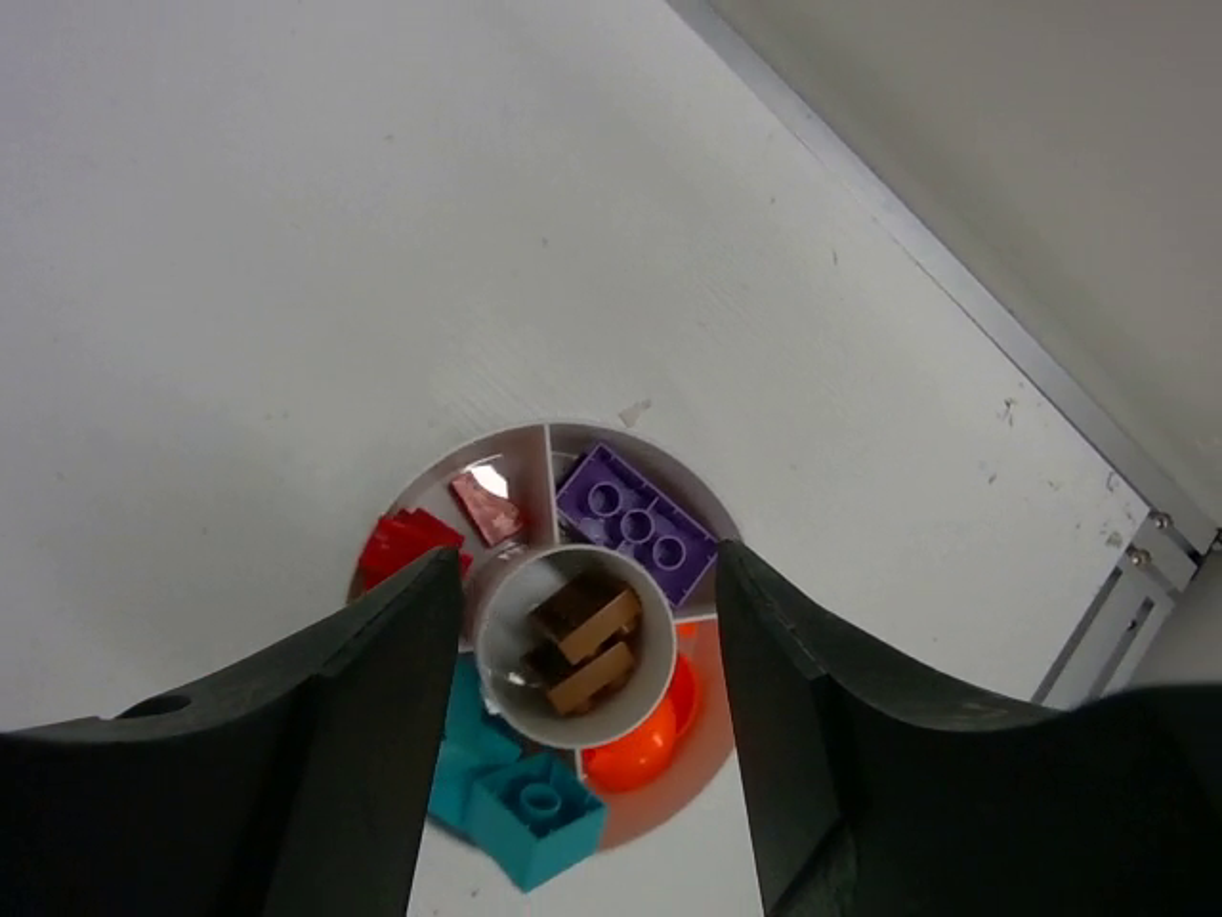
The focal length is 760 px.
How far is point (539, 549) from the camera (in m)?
0.234
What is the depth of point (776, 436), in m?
0.386
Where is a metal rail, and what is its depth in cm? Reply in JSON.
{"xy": [1146, 554], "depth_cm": 45.1}
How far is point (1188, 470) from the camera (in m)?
0.450
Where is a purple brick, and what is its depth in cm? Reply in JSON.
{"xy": [636, 520], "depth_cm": 28.6}
